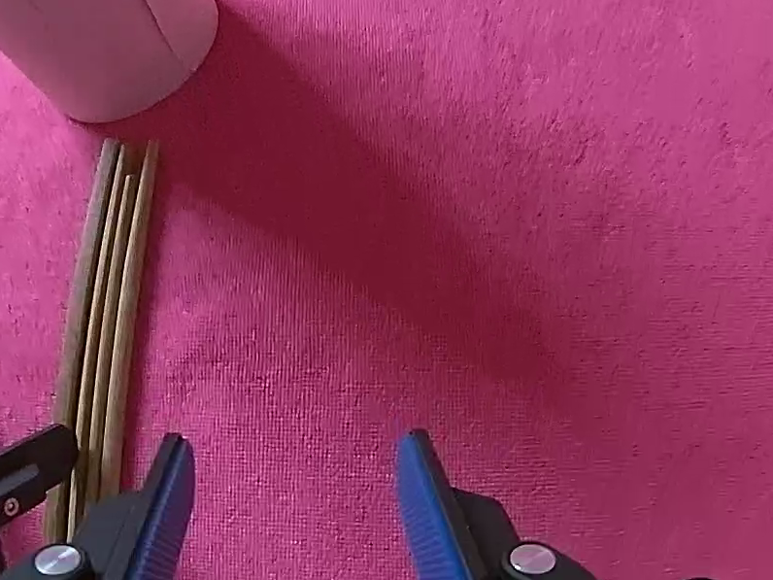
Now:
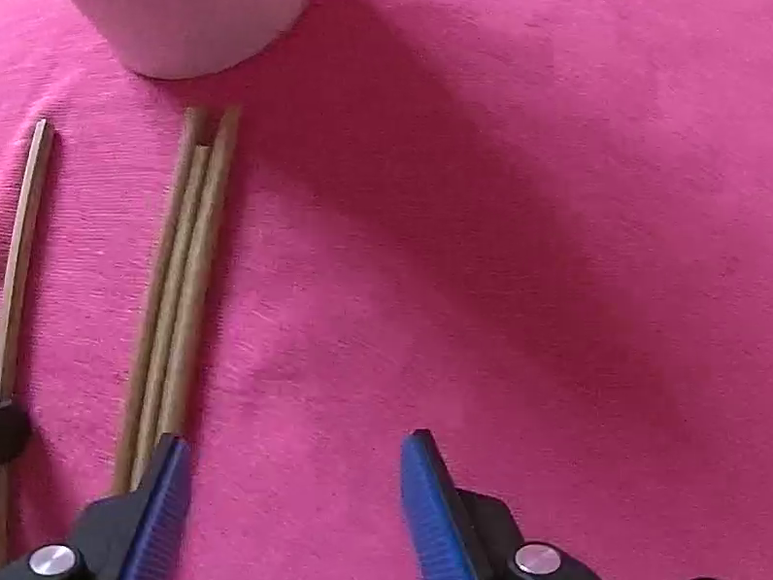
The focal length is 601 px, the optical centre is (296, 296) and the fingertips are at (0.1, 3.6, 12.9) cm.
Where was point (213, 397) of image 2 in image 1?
[148, 385]
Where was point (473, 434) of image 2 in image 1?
[373, 401]
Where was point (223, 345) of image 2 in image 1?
[154, 341]
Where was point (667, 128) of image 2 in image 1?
[537, 115]
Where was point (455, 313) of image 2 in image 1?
[350, 298]
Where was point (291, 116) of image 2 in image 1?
[202, 144]
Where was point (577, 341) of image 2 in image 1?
[464, 313]
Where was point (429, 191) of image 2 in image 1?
[321, 196]
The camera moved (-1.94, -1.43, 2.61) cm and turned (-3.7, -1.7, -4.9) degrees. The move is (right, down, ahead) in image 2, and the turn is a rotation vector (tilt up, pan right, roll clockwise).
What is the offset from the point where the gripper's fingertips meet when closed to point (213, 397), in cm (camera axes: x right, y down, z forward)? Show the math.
Match in image 1: (148, 385)
Lens distortion: small
Corrected for the turn = (148, 385) rotated by (3.7, 1.7, 4.9) degrees = (162, 333)
Parallax in y = 333 − 397 = -64 px
Pixels from centre = 333 − 296 = 37 px
Depth = (focal length × move down − pixels from centre × move ahead) ÷ parallax = (601 × (-1.43) − 37 × 2.61) ÷ (-64) = (-859.43 − 96.57) ÷ (-64) = -956 ÷ (-64) = 14.9 cm
Right of the camera = (x − centre x) × depth ÷ focal length = (213 − 296) × 14.9 ÷ 601 = -2.1 cm
Down from the camera = (y − centre y) × depth ÷ focal length = (397 − 296) × 14.9 ÷ 601 = 2.5 cm
Offset = (right, down, depth) − fingertips = (-2.1, 2.5, 14.9) − (0.1, 3.6, 12.9) = (-2.2, -1.1, 2.0) cm
Would the fingertips close on that exact spot? no
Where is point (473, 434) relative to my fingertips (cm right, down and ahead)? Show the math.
Match in image 1: (373, 401)
Lens distortion: too large to triangulate
Depth by eye ≈ 13.9 cm
Right of the camera ≈ 4.3 cm
Down from the camera ≈ 3.4 cm
Offset = (right, down, depth) − fingertips = (4.3, 3.4, 13.9) − (0.1, 3.6, 12.9) = (4.2, -0.2, 1.0) cm
Would the fingertips close on that exact spot? maybe
